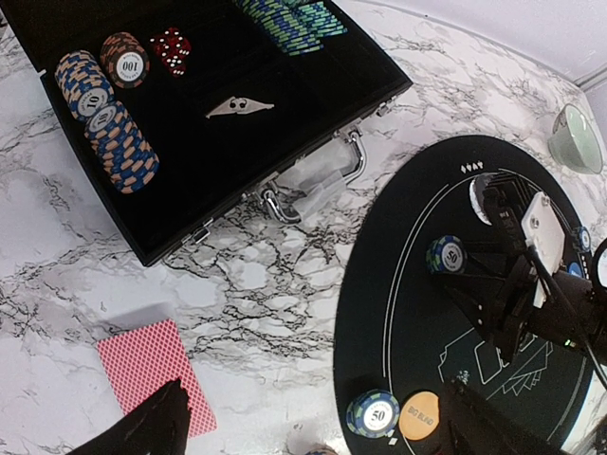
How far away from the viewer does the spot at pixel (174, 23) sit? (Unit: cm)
24.7
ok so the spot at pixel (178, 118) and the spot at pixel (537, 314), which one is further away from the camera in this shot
spot at pixel (178, 118)
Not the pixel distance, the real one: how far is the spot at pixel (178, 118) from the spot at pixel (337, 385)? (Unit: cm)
25.3
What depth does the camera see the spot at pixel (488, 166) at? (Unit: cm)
34.3
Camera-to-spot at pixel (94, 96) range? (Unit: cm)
20.0
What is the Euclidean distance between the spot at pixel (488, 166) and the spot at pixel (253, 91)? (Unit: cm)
28.3
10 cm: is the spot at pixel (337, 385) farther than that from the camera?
yes
